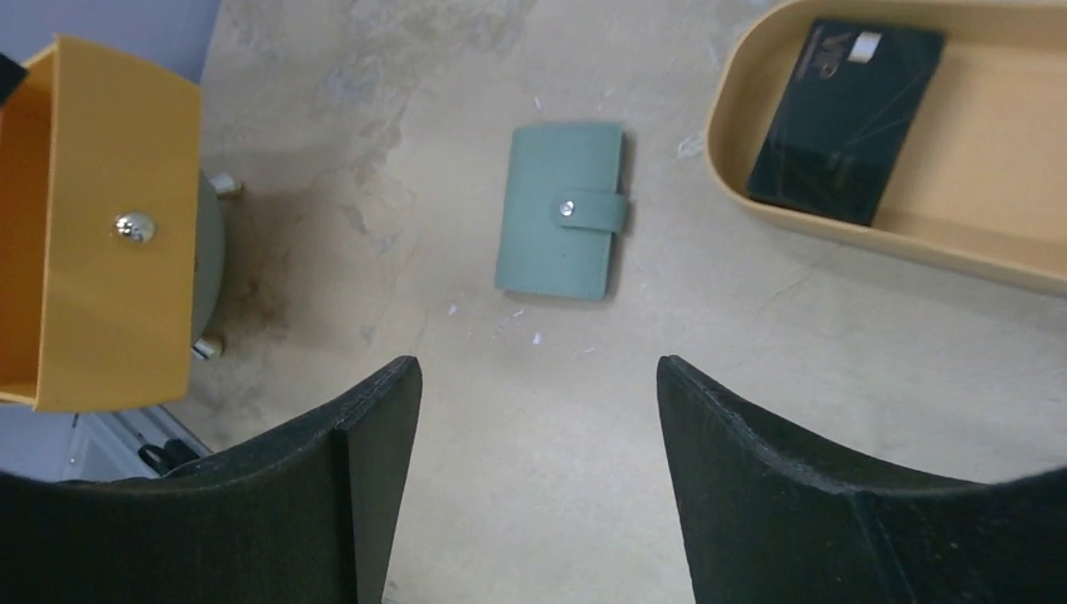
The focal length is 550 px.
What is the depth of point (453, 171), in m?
0.39
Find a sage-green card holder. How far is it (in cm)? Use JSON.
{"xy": [565, 204], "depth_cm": 32.4}
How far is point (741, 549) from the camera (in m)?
0.09
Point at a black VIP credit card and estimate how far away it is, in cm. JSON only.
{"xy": [865, 68], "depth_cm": 24.0}
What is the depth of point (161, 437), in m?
0.55
